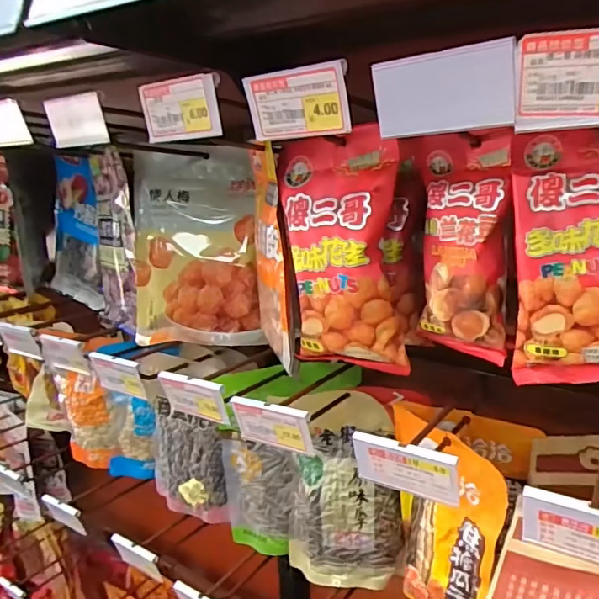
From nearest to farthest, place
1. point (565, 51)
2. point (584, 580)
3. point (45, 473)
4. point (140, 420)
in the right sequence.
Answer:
point (565, 51) < point (584, 580) < point (140, 420) < point (45, 473)

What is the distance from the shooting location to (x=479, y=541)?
43.1 cm

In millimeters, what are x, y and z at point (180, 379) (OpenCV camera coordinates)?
(-112, 75, 489)

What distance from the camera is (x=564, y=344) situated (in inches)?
12.90

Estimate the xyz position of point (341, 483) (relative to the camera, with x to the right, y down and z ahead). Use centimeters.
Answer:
(4.8, 20.6, 56.5)

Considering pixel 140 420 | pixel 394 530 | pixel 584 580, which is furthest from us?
pixel 140 420

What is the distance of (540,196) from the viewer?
31.8 centimetres

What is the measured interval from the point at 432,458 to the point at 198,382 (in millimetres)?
230

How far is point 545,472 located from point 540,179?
28.1cm

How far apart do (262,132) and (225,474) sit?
441mm

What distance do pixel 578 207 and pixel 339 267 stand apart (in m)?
0.17

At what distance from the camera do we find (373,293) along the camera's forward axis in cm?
39.9

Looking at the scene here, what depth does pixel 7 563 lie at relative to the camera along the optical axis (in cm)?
119.8

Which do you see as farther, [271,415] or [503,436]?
[503,436]

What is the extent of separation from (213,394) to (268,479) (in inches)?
8.66

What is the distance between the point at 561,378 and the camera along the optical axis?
340mm

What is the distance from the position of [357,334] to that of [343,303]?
28 mm

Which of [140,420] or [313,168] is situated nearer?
[313,168]

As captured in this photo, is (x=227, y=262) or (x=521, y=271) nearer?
(x=521, y=271)

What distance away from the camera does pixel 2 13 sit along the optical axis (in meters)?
0.55

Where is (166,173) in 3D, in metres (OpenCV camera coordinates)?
(-0.153, -0.144, 0.608)

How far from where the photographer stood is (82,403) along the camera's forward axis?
2.464ft

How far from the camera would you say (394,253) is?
445 millimetres
